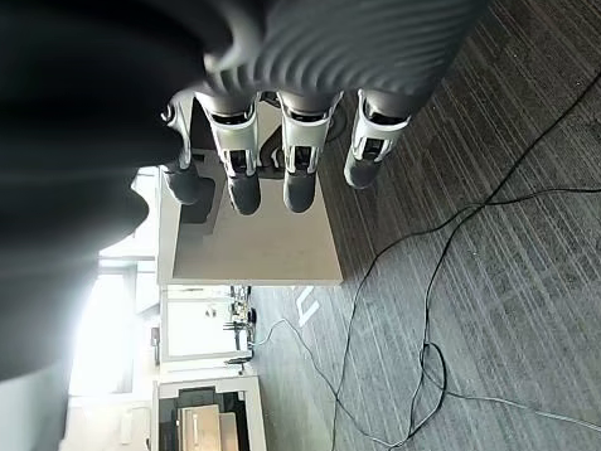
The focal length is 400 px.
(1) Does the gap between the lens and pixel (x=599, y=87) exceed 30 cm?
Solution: Yes
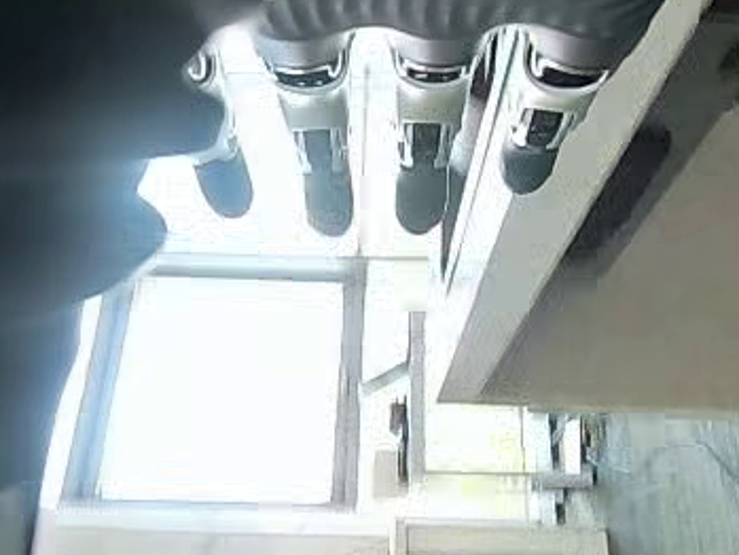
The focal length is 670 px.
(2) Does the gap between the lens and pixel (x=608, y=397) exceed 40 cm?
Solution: Yes
